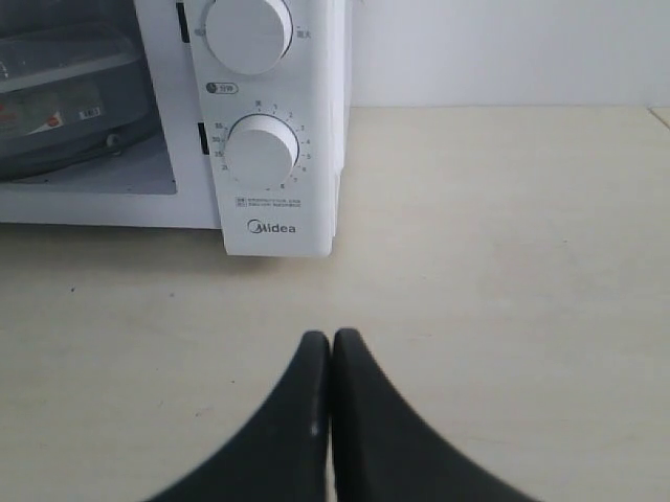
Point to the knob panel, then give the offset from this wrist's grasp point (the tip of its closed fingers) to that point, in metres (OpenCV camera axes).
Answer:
[262,153], offset (-0.043, -0.079, 0.198)

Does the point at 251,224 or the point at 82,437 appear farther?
the point at 251,224

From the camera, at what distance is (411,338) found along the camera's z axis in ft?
1.131

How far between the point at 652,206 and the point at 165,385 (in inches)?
16.98

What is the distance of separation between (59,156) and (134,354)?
20.6 centimetres

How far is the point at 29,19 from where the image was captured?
479 mm

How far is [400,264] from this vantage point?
0.407m

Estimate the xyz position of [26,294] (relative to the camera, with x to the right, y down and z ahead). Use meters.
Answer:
(-0.227, 0.048, 0.386)

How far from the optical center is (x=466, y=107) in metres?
0.653

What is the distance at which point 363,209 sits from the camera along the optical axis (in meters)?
0.470

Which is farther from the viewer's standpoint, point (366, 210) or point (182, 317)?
point (366, 210)

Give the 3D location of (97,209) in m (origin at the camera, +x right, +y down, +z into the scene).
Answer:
(-0.187, -0.016, 0.414)

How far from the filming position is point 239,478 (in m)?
0.062

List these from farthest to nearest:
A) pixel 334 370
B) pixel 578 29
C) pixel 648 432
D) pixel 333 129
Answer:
pixel 578 29, pixel 333 129, pixel 648 432, pixel 334 370

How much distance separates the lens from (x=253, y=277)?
1.304ft

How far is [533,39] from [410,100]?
0.153 meters

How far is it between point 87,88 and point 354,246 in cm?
26.0

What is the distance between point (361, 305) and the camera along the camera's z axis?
370 mm
